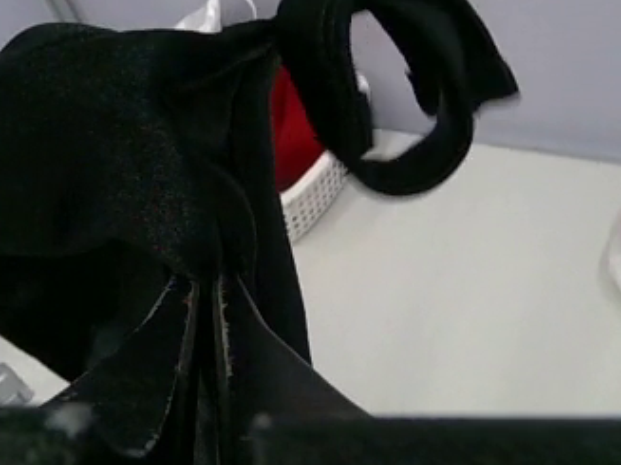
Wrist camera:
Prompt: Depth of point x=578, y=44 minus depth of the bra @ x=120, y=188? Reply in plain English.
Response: Estimated 0.539 metres.

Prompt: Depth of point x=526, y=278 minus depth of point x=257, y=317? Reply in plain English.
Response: Estimated 0.558 metres.

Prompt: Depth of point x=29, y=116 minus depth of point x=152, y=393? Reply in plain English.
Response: Estimated 0.064 metres.

